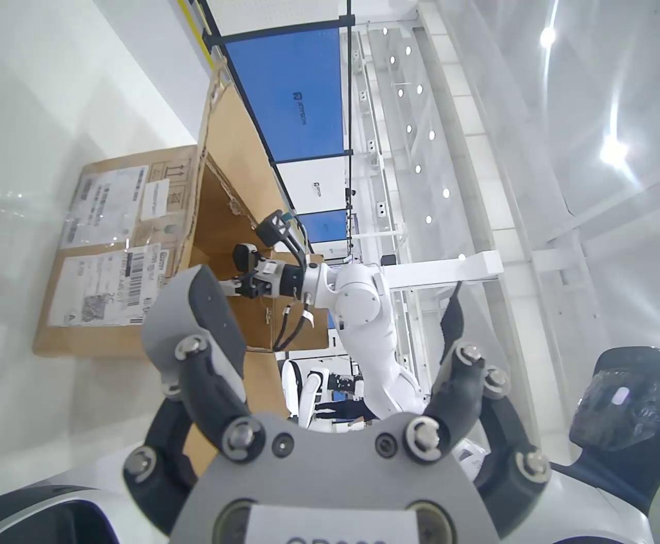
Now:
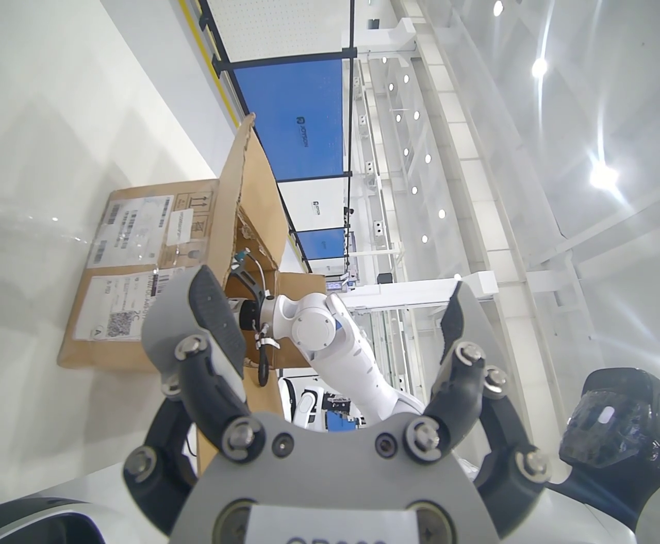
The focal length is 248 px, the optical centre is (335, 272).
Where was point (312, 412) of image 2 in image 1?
[318, 392]
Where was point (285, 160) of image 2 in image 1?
[283, 139]
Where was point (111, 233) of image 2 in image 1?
[83, 210]
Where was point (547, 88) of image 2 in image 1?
[555, 58]
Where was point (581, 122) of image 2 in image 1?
[591, 95]
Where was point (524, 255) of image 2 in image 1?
[530, 233]
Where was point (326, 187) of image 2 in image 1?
[326, 167]
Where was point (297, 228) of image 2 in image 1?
[298, 211]
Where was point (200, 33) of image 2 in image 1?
[188, 6]
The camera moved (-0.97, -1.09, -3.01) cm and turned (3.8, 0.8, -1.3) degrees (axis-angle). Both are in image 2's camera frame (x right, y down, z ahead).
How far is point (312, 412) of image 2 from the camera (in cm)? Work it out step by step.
Match in image 1: (318, 392)
Lens distortion: small
Corrected for the turn = (318, 392) rotated by (-3.8, -0.8, 1.3) degrees = (311, 413)
Disparity in x = 311 - 312 = -1 px, too small to triangulate
Depth by eye ≈ 232.3 cm
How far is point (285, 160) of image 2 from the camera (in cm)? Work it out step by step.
Match in image 1: (283, 139)
Lens distortion: small
Corrected for the turn = (283, 139) rotated by (-3.8, -0.8, 1.3) degrees = (284, 158)
Disparity in y = 158 - 160 = -2 px, too small to triangulate
Depth by eye ≈ 294.5 cm
